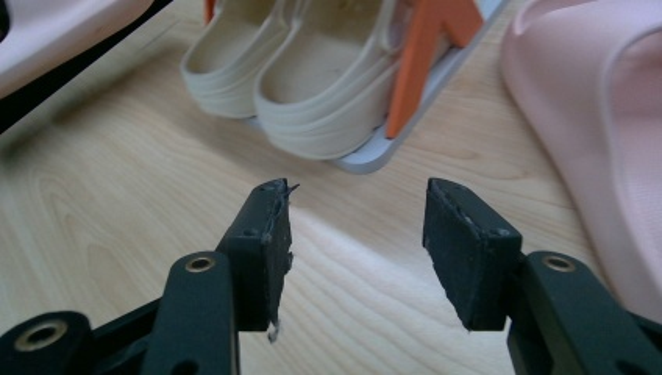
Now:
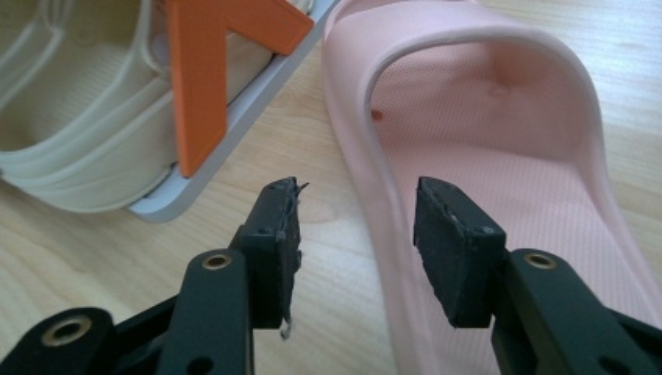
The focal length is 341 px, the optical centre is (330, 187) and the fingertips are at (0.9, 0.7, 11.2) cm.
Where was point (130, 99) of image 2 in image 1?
[367, 71]
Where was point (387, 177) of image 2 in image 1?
[614, 142]
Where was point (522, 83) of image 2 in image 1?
out of view
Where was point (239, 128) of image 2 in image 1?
[426, 104]
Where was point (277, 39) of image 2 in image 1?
[462, 33]
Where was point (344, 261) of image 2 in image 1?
[538, 208]
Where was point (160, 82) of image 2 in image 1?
[385, 60]
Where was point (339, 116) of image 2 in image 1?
[538, 95]
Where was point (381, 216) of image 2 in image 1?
[591, 174]
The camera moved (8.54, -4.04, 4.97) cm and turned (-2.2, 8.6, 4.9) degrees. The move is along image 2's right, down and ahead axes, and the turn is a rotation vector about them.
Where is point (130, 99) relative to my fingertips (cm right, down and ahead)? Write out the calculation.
Match in image 1: (367, 71)
Lens distortion: small
With the camera's turn undone = (367, 71) rotated by (2.2, -8.6, -4.9) degrees = (305, 56)
Shift in x = 305 - 130 = 175 px
Pixels from centre = 305 - 330 = -25 px
Depth = (focal length * move right - pixels from centre * move ahead) / shift = (341 * 8.54 - (-25) * 4.97) / 175 = (2912.14 - (-124.25)) / 175 = 3036.39 / 175 = 17.4 cm
Right of the camera ≈ -10.4 cm
Down from the camera ≈ -4.5 cm
Offset = (right, down, depth) - fingertips = (-10.4, -4.5, 17.4) - (0.9, 0.7, 11.2) = (-11.3, -5.2, 6.2) cm
Would closing now pinch that exact spot? no
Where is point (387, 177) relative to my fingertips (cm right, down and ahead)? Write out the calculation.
Match in image 1: (614, 142)
Lens distortion: small
With the camera's turn undone = (614, 142) rotated by (2.2, -8.6, -4.9) degrees = (533, 114)
Shift in x = 533 - 387 = 146 px
Pixels from centre = 533 - 330 = 203 px
Depth = (focal length * move right - pixels from centre * move ahead) / shift = (341 * 8.54 - 203 * 4.97) / 146 = (2912.14 - 1008.91) / 146 = 1903.23 / 146 = 13.0 cm
Right of the camera = (x - centre x) * depth / focal length = (387 - 330) * 13.0 / 341 = 2.2 cm
Down from the camera = (y - centre y) * depth / focal length = (177 - 187) * 13.0 / 341 = -0.4 cm
Offset = (right, down, depth) - fingertips = (2.2, -0.4, 13.0) - (0.9, 0.7, 11.2) = (1.3, -1.1, 1.8) cm
Would closing now pinch that exact spot? no
